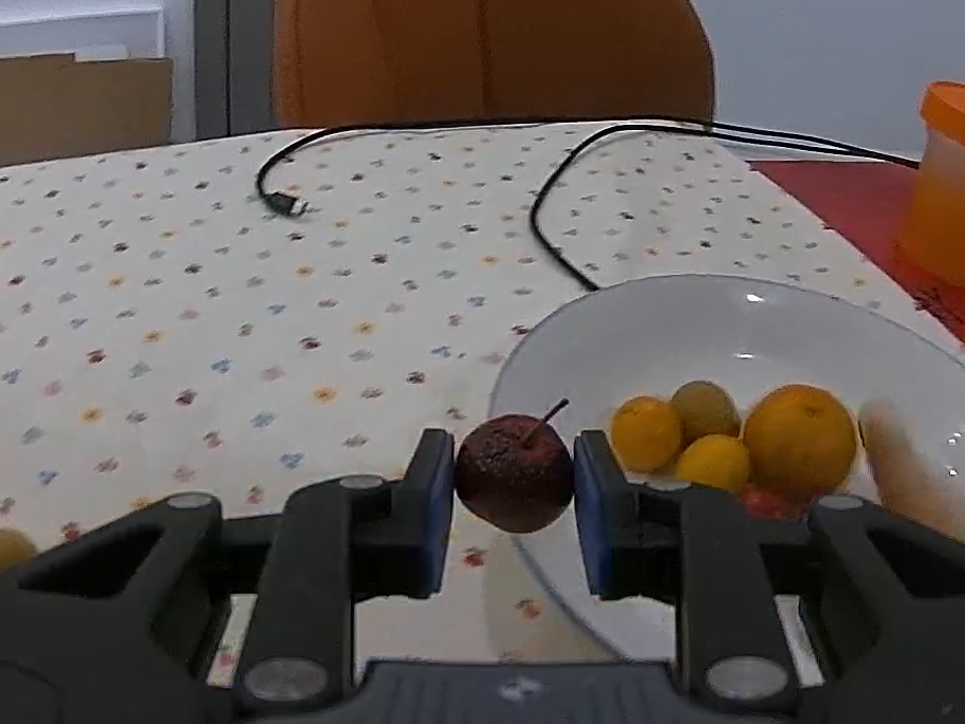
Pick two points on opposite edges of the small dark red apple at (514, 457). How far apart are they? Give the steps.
Physical size: about 2.2 cm
Endpoints: (514, 413), (514, 533)
Size in pixels = 533 - 413 = 120 px
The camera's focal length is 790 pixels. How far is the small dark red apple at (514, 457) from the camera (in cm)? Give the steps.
Depth = focal length * physical size / size in pixels = 790 * 2.2 / 120 = 14.5 cm
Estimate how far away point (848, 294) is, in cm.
39.8
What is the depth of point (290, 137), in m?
0.466
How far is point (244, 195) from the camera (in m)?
0.410
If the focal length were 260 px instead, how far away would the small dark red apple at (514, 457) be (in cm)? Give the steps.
Depth = focal length * physical size / size in pixels = 260 * 2.2 / 120 = 4.8 cm
